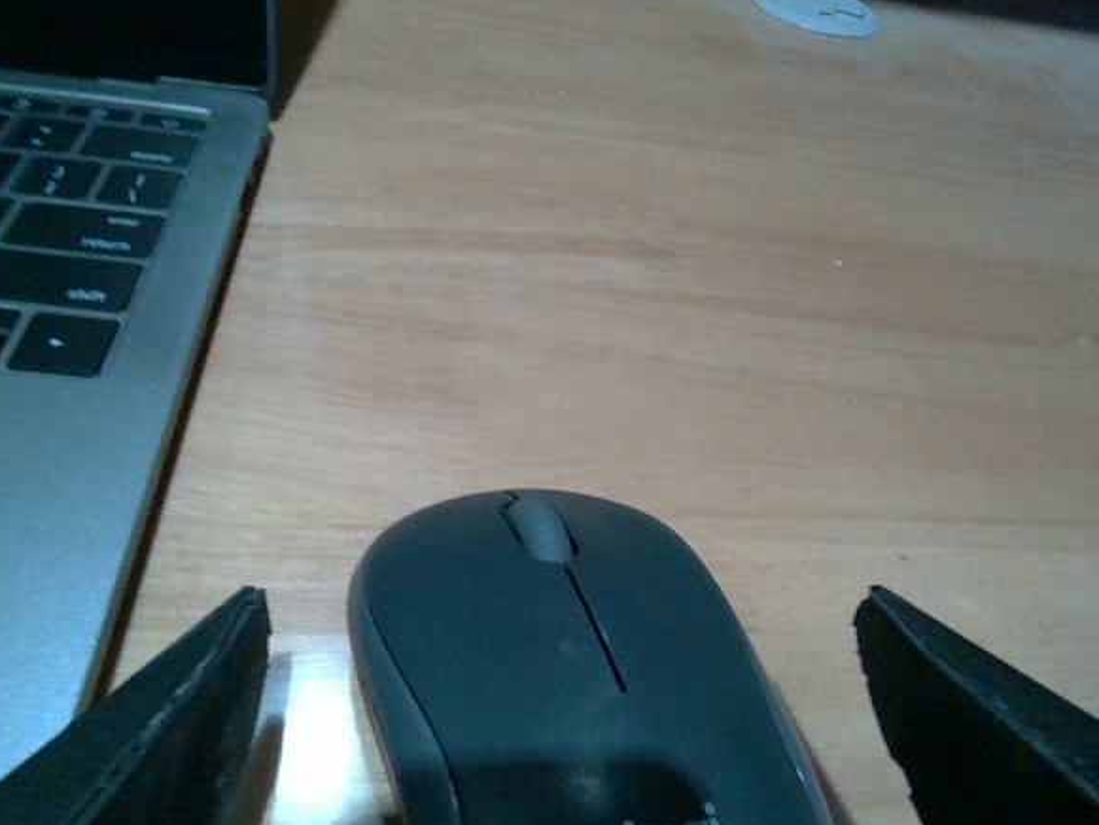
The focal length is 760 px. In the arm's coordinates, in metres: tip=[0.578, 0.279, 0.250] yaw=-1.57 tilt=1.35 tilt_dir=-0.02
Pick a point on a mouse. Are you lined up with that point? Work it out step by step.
Mouse: pixel (591, 733)
Where the gripper would land if it went straight down: (551, 624)
Error right in the picture ≈ 0.004 m
Error up in the picture ≈ -0.015 m
Picture right, in the arm's axes = (cos(yaw), sin(yaw)) = (cos(-1.57), sin(-1.57)) = (0.001, -1.000)
Picture up, in the arm's axes = (-sin(yaw), cos(yaw)) = (1.000, 0.001)
Move = error right × picture right + error up × picture up = 0.004 × (0.001, -1.000) + (-0.015) × (1.000, 0.001) = (-0.015, -0.004) m
Goal = tip + move = (0.578, 0.279) + (-0.015, -0.004) = (0.563, 0.275) m
Length of the move = √((-0.015)² + (-0.004)²) = 0.016 m
Lined up (within 0.02 m)? 0.016 < 0.02, so yes
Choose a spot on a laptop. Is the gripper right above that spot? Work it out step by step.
Laptop: pixel (19, 345)
Where the gripper would land if it went straight down: (551, 624)
Error right in the picture ≈ -0.100 m
Error up in the picture ≈ 0.062 m
Picture right, in the arm's axes = (cos(yaw), sin(yaw)) = (cos(-1.57), sin(-1.57)) = (0.001, -1.000)
Picture up, in the arm's axes = (-sin(yaw), cos(yaw)) = (1.000, 0.001)
Move = error right × picture right + error up × picture up = -0.100 × (0.001, -1.000) + 0.062 × (1.000, 0.001) = (0.062, 0.100) m
Goal = tip + move = (0.578, 0.279) + (0.062, 0.100) = (0.640, 0.379) m
Length of the move = √(0.062² + 0.100²) = 0.118 m
Lined up (within 0.02 m)? 0.118 ≥ 0.02, so no
